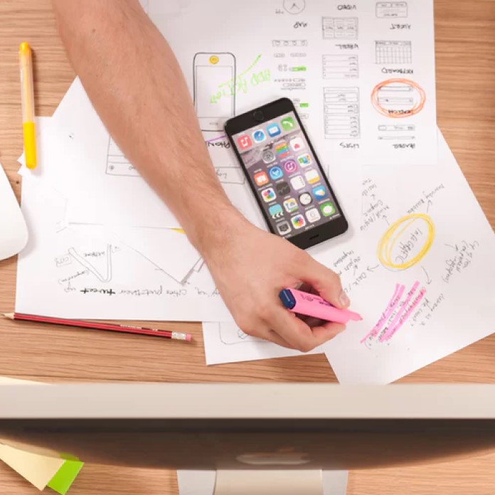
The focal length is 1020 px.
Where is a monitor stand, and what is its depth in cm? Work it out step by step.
Location: (263, 482)
Endpoints: (178, 482), (346, 482)
Size in the image = 346 - 178 = 168 px
Physical size: about 15.9 cm
Depth = focal length * physical size / size in the image = 1020 * 15.9 / 168 = 96.5 cm
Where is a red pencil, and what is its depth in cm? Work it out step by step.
Location: (104, 326)
Endpoints: (3, 314), (190, 338)
Size in the image = sqrt((190 - 3)^2 + (338 - 314)^2) = 189 px
Physical size: about 20.1 cm
Depth = focal length * physical size / size in the image = 1020 * 20.1 / 189 = 108.5 cm
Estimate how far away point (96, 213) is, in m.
1.120
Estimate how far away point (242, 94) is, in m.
1.152
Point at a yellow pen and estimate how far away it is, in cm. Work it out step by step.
Location: (28, 104)
Endpoints: (24, 42), (30, 168)
Size in the image = sqrt((30 - 24)^2 + (168 - 42)^2) = 126 px
Physical size: about 14.1 cm
Depth = focal length * physical size / size in the image = 1020 * 14.1 / 126 = 114.1 cm
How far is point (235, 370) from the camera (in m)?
1.083
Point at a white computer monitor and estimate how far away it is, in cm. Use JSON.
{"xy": [272, 426], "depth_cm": 73.0}
